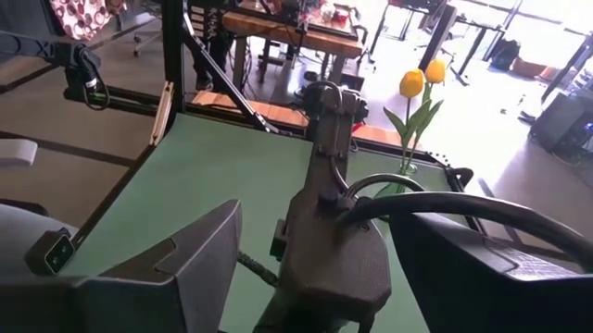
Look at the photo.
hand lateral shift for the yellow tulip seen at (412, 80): Right: 159 millimeters.
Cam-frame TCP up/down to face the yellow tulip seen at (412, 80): Up.
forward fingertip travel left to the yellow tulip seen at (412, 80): 350 millimeters.
